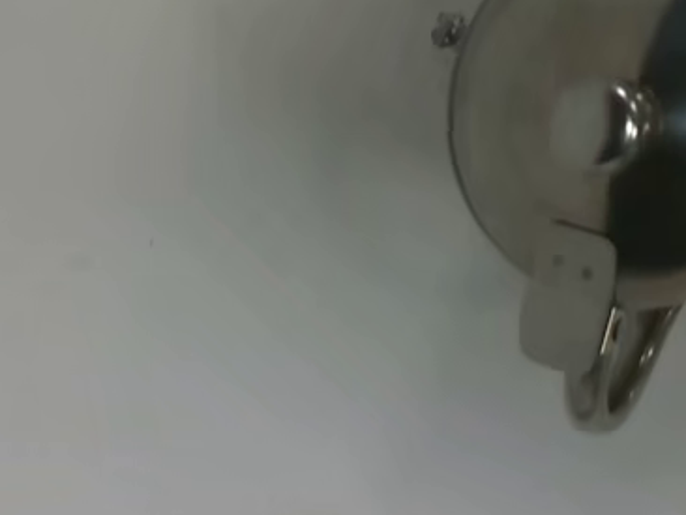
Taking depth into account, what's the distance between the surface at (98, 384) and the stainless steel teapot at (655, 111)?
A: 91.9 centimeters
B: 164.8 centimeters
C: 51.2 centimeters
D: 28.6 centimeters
D
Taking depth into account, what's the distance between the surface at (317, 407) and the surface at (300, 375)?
1.2 centimeters.
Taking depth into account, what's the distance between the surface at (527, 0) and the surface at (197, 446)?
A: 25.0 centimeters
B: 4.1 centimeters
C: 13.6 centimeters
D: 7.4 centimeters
A
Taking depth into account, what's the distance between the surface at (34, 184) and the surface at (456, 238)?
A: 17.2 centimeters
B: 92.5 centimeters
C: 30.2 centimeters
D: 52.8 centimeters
A
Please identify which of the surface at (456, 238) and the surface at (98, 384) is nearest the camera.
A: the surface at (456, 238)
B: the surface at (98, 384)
A
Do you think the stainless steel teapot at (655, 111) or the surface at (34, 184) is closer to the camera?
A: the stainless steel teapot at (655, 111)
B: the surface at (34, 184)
A
